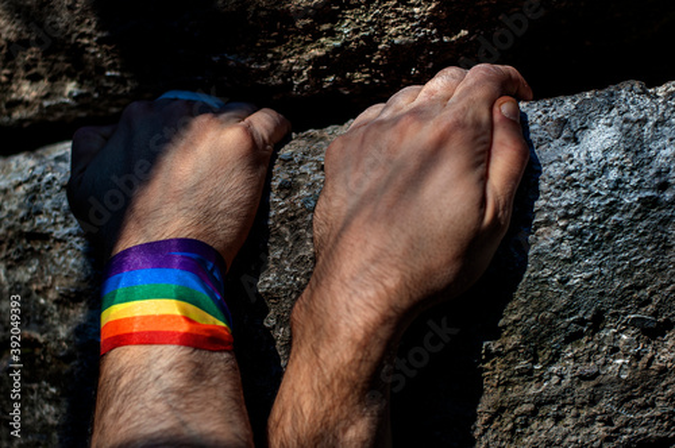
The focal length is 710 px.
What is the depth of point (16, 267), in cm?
47.4
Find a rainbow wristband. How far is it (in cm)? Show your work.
Location: (165, 297)
Edge pixels: (101, 300), (222, 296)
Apparent size = sqrt((222 - 101)^2 + (300 - 296)^2) = 121 px
Actual size ≈ 6.3 cm
Distance = focal length * actual size / apparent size = 710 * 6.3 / 121 = 37.0 cm
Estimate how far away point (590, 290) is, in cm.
35.6
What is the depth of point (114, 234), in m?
0.408
